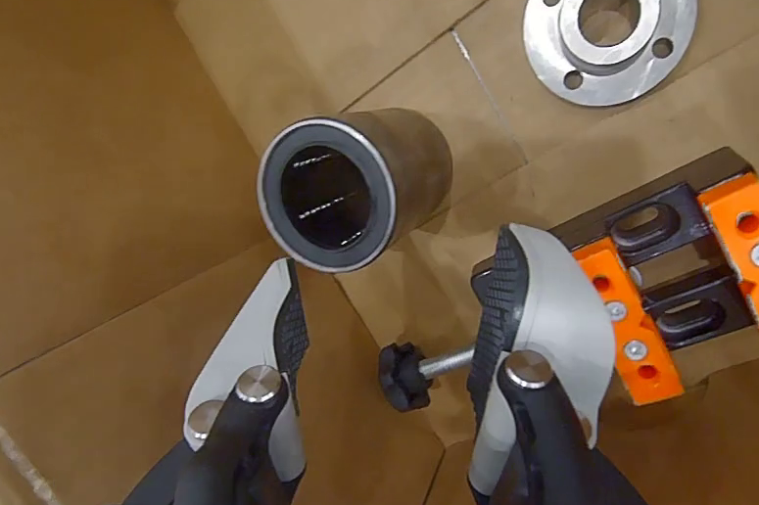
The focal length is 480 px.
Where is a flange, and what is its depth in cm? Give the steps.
Position in the image: (610, 11)
Edge pixels: (523, 17), (695, 17)
Span in pixels = 695 - 523 = 172 px
True span ≈ 6.0 cm
Distance = focal length * true span / span in pixels = 480 * 6.0 / 172 = 16.7 cm
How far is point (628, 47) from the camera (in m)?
0.166
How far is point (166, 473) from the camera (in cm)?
8.4
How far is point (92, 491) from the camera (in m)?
0.138
